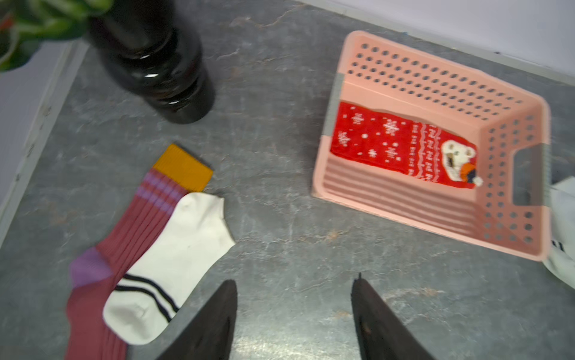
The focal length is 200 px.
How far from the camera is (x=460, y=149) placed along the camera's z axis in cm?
31.8

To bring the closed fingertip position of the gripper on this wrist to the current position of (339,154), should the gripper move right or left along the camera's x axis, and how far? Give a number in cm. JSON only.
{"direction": "right", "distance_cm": 7.4}

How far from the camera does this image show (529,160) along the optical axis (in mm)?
361

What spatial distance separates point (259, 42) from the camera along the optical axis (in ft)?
1.108

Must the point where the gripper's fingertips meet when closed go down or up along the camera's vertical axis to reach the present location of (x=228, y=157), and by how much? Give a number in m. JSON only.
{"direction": "up", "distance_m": 0.079}

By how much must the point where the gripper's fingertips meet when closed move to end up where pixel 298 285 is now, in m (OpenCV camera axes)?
(0.012, 0.090, 0.185)

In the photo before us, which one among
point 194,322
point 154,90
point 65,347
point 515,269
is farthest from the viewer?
point 515,269

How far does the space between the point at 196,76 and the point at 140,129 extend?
0.419 ft

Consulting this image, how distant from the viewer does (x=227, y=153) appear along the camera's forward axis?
30.1 centimetres

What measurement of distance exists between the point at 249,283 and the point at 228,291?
213 millimetres

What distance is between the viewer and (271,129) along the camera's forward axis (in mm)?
315

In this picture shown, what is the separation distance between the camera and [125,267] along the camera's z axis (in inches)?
10.08

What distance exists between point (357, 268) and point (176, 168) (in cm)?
29.1

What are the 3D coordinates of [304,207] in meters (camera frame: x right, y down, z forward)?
(0.021, 0.042, 0.300)

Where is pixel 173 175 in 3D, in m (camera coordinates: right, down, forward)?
(-0.162, -0.003, 0.280)

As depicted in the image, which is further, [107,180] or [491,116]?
[491,116]

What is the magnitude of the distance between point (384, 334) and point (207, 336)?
0.057 meters

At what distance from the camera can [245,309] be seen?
0.268 metres

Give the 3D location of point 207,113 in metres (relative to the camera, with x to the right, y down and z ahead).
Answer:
(-0.125, -0.091, 0.308)

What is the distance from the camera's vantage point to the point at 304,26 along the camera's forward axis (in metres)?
0.353

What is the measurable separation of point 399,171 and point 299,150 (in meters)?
0.157

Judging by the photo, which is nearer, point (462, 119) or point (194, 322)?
point (194, 322)

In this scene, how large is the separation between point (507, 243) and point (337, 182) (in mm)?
238

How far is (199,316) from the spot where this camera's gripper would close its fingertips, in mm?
41

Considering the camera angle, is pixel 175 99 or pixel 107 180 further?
pixel 107 180

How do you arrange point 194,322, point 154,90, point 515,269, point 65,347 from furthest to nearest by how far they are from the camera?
point 515,269
point 65,347
point 154,90
point 194,322

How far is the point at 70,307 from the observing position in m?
0.240
